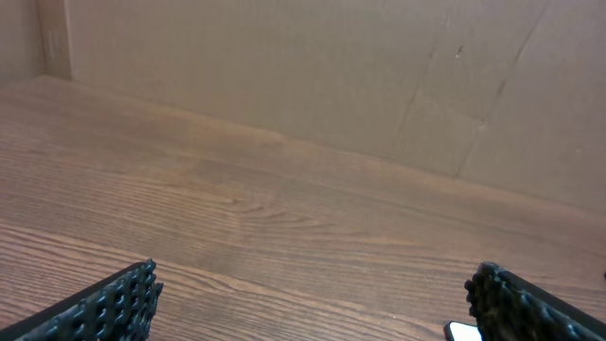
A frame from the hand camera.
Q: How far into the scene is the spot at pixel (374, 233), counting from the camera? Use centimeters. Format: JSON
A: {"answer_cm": 40.9}
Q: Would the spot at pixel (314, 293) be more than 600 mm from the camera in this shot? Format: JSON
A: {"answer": false}
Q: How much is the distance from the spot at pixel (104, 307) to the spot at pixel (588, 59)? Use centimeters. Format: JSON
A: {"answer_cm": 73.0}
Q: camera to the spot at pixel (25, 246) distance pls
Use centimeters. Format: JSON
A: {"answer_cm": 27.7}
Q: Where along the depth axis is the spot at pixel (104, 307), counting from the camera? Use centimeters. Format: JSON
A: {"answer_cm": 6.8}
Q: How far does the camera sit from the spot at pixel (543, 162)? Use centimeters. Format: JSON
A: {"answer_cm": 60.5}
